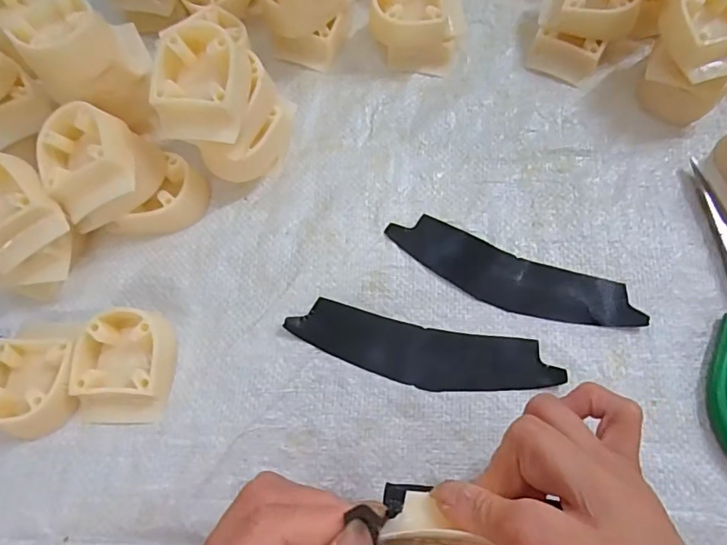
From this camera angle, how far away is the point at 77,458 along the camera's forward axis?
0.279m

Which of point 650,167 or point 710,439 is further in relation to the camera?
point 650,167

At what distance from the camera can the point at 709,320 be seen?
28.1 centimetres

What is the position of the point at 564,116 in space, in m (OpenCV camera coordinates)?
(0.136, -0.105, 0.334)

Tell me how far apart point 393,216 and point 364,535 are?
19.0 cm

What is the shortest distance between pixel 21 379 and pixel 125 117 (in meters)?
0.166

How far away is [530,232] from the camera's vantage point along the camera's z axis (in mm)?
309

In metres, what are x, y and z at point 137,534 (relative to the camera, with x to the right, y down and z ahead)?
(-0.117, 0.136, 0.268)

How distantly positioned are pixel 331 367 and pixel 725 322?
225 mm

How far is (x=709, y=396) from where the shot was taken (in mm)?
264

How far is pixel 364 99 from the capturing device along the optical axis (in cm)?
34.9

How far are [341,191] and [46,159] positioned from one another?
16.8cm

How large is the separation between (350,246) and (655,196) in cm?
19.5

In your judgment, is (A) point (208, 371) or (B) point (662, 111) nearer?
(A) point (208, 371)

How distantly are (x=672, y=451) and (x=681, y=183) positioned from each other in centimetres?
16.5

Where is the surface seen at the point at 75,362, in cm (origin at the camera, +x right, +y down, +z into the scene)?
(-15.6, 4.9, 28.2)

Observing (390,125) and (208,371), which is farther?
(390,125)

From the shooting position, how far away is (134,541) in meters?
0.268

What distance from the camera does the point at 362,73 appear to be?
36.7 cm

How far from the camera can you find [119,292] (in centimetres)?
31.4

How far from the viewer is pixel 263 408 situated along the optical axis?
28.0 cm
